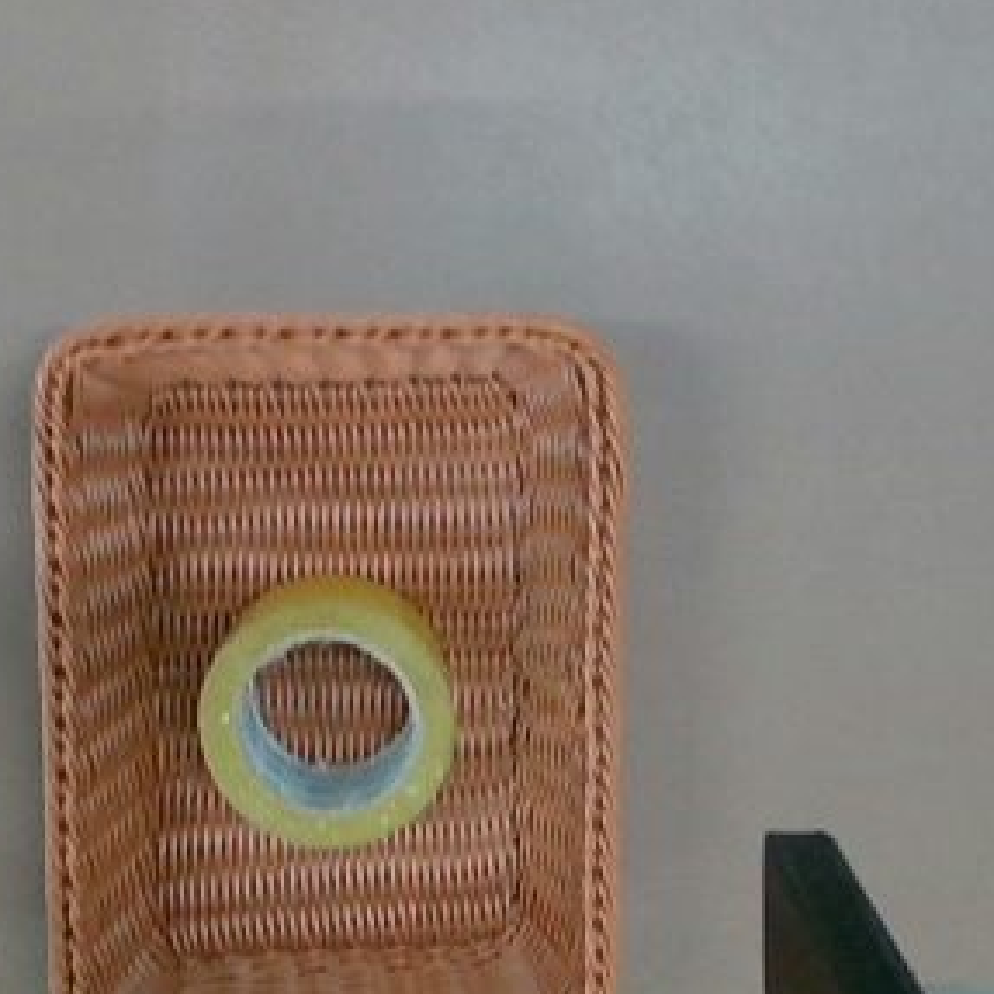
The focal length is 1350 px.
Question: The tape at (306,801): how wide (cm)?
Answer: It's about 11.0cm across.

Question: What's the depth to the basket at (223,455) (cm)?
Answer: It's 61.4cm away.

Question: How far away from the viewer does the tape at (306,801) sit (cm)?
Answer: That's 59.6cm.

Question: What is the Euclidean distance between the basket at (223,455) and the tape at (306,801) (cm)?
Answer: Around 15.9cm, point to point.

